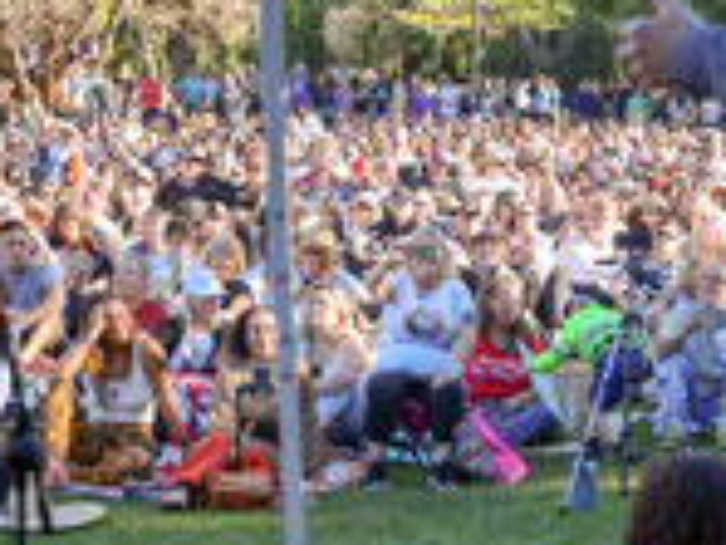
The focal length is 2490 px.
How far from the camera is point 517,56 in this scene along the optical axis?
54.6 meters

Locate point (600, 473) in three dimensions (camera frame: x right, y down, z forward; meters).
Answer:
(1.12, 0.94, 11.62)

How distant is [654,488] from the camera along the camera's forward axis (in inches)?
189

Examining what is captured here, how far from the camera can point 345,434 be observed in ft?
39.5

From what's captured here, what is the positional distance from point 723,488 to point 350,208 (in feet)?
47.1

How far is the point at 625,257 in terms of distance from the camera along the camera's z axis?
1572cm

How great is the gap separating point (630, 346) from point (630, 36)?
8.54 meters

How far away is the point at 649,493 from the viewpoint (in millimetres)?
4803

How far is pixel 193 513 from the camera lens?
35.3 ft

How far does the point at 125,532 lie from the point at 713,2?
31.6 metres

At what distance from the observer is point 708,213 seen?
14.9m

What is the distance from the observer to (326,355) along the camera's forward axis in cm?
1207

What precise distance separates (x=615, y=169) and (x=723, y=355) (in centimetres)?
1047

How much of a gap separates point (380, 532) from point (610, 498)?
4.15ft

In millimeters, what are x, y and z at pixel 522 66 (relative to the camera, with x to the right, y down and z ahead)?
(3538, -4548, 54765)

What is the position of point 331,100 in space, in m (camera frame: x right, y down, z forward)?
(-0.51, -2.90, 42.13)

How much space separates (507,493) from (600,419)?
0.83 meters

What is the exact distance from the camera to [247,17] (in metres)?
39.0
